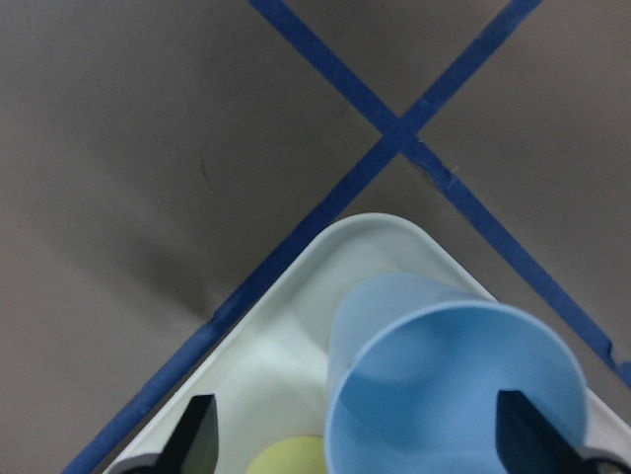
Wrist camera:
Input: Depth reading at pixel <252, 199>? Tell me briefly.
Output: 0.199 meters.
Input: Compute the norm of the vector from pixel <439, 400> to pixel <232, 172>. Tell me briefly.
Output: roughly 0.130 meters
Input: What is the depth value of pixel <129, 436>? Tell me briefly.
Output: 0.210 meters from the camera.
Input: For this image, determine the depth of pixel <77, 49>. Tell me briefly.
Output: About 0.185 meters from the camera.
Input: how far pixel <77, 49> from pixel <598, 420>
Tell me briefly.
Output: Estimated: 0.287 meters.
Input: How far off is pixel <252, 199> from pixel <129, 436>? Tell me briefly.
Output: Straight line: 0.123 meters.
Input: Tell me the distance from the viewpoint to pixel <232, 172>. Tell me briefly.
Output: Approximately 0.197 meters.
